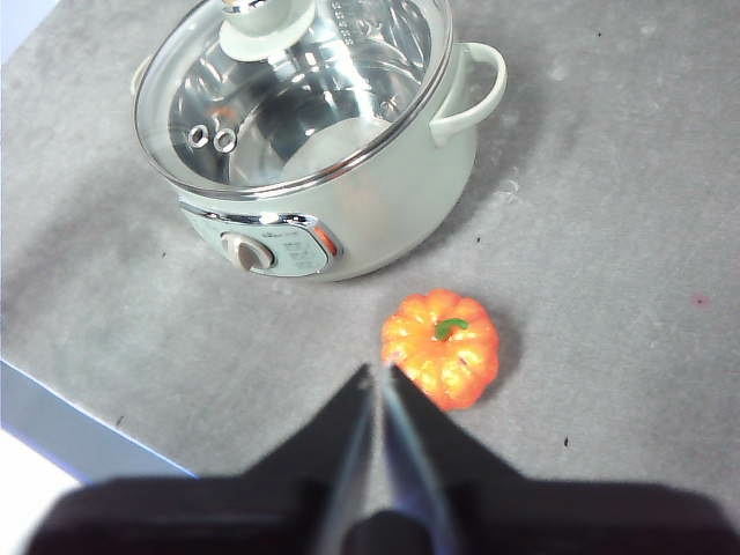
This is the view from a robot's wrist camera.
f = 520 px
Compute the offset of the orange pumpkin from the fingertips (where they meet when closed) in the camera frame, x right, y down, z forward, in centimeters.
(4.0, 1.5, 20.5)
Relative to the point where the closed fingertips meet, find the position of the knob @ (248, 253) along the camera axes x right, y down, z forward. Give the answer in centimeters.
(-9.1, -4.1, 22.9)
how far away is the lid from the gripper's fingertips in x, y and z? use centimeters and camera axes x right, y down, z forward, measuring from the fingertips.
(-10.3, -16.5, 35.4)
